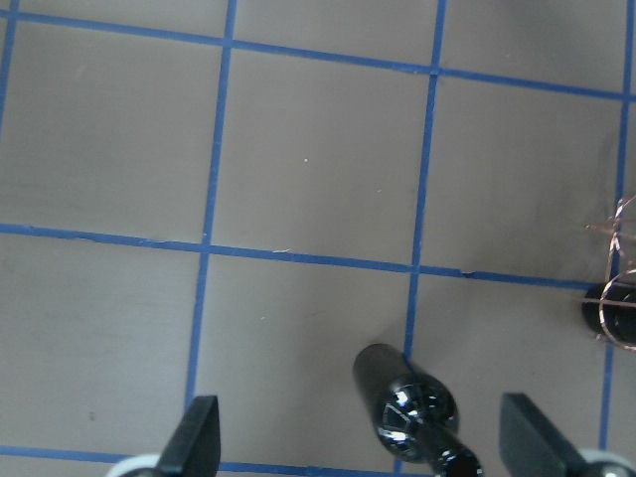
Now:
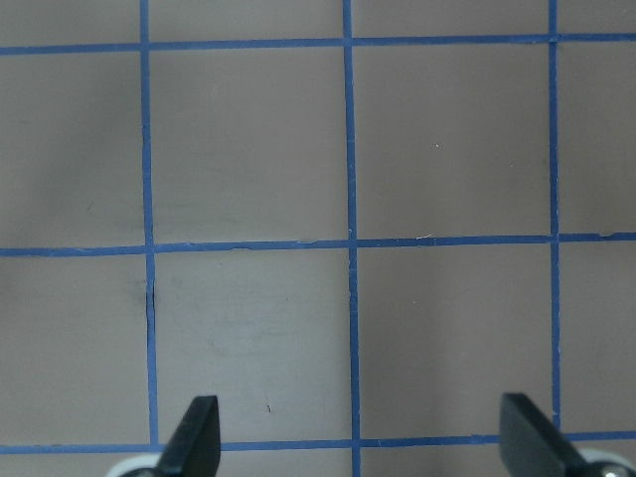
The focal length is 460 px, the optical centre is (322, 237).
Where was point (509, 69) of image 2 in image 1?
[388, 92]
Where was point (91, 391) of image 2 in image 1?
out of view
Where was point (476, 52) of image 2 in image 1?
[357, 71]
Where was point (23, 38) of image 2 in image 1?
out of view
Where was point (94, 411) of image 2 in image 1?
out of view
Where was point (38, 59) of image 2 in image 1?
out of view
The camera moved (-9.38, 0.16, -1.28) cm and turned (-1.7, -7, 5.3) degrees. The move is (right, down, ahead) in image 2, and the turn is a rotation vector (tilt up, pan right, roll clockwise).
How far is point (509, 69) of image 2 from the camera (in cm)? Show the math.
Match in image 1: (388, 92)
Lens distortion: small
Without the rotation = (388, 92) rotated by (1.7, 7, -5.3) degrees = (433, 65)
Parallax in x = 433 - 509 = -76 px
Pixels from centre = 433 - 322 = 111 px
Depth = (focal length · move right - pixels from centre · move ahead) / parallax = (460 · (-9.38) - 111 · (-1.28)) / (-76) = (-4314.8 - (-142.08)) / (-76) = -4172.72 / (-76) = 54.9 cm
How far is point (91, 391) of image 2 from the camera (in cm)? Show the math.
Match in image 1: out of view, so can't triangulate
Depth by eye ≈ 54.4 cm
